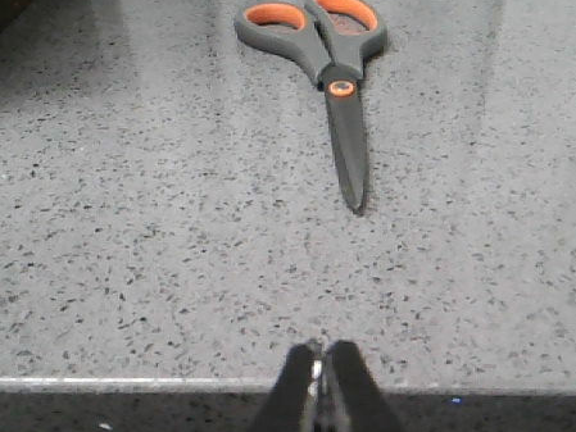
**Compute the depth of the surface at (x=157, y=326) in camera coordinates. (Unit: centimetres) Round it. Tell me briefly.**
Its depth is about 18 cm.

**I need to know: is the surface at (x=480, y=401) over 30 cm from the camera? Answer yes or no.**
no

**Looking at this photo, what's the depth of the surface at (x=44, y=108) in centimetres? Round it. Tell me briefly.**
I'd estimate 29 cm.

